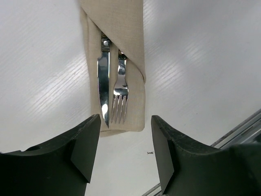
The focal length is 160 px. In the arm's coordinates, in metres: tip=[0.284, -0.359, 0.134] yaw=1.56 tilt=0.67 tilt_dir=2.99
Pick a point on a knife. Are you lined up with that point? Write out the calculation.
Knife: pixel (103, 86)
Where the gripper would land, going straight down: (120, 95)
Gap right in the image ≈ -0.026 m
Gap up in the image ≈ 0.016 m
Image right, in the arm's axes = (cos(yaw), sin(yaw)) = (cos(1.56), sin(1.56)) = (0.011, 1.000)
Image up, in the arm's axes = (-sin(yaw), cos(yaw)) = (-1.000, 0.011)
Move = gap right * image right + gap up * image up = -0.026 * (0.011, 1.000) + 0.016 * (-1.000, 0.011) = (-0.016, -0.026) m
Goal = tip + move = (0.284, -0.359) + (-0.016, -0.026) = (0.268, -0.385) m
Distance to move = sqrt((-0.016)^2 + (-0.026)^2) = 0.031 m
Lined up (within 0.02 m)? 0.031 >= 0.02, so no
